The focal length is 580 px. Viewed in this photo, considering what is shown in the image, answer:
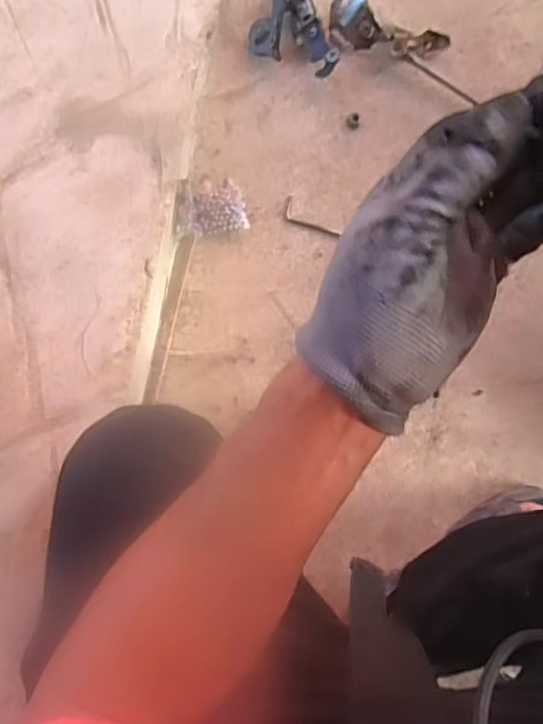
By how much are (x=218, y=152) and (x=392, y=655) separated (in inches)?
21.74

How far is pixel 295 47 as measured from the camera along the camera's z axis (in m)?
0.688

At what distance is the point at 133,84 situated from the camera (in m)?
0.609

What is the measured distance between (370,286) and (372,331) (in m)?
0.019

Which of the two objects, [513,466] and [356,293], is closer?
[356,293]

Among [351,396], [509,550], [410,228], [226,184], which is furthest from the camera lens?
[226,184]

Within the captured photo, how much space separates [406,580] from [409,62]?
2.009 ft

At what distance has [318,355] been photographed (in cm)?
25.5

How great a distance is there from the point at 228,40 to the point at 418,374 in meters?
0.588

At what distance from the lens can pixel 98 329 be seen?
528 millimetres

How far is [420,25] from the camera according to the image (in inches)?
28.32

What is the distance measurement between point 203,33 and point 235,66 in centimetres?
5.6

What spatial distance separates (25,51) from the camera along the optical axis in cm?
60.2

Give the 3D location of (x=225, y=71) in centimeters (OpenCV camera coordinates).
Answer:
(-5.4, -34.1, 68.6)

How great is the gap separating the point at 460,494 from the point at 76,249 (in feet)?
1.723

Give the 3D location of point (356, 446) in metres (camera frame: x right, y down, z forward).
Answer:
(0.040, 0.040, 0.273)

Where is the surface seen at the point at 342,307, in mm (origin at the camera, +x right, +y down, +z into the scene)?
(30, -23, 247)

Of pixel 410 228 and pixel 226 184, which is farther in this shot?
pixel 226 184

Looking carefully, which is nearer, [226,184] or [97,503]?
[97,503]

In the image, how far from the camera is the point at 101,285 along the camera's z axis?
540mm

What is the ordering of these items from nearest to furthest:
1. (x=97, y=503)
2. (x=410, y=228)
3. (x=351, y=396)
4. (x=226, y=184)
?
(x=410, y=228) → (x=351, y=396) → (x=97, y=503) → (x=226, y=184)

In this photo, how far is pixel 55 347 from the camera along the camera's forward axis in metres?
0.521

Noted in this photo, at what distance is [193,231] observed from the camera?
0.682 metres
